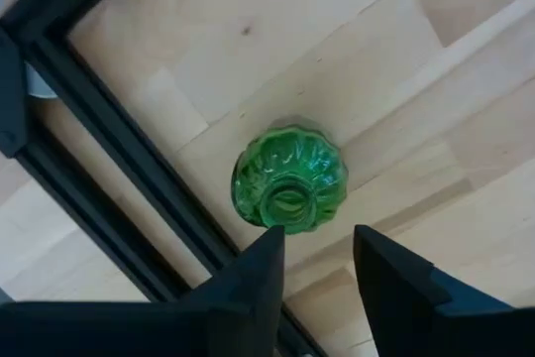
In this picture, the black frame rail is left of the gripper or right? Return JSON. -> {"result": "left"}
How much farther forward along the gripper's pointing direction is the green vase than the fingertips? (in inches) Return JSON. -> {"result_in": 2.2}
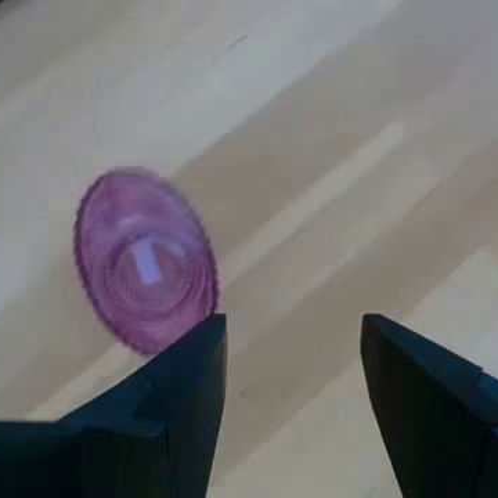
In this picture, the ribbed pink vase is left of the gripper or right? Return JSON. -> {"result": "left"}
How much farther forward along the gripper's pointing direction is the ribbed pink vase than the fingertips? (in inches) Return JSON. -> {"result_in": 1.2}
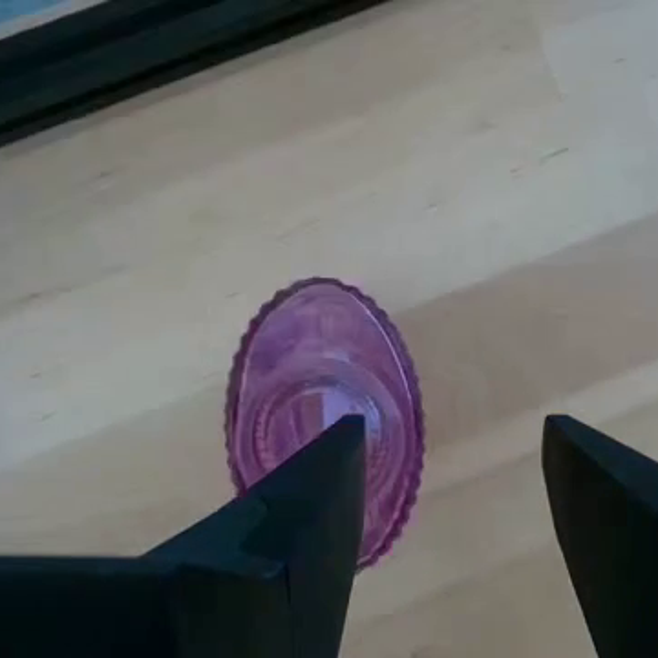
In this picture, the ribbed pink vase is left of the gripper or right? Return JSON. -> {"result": "left"}
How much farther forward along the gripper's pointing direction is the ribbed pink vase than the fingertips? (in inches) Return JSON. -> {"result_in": 0.5}
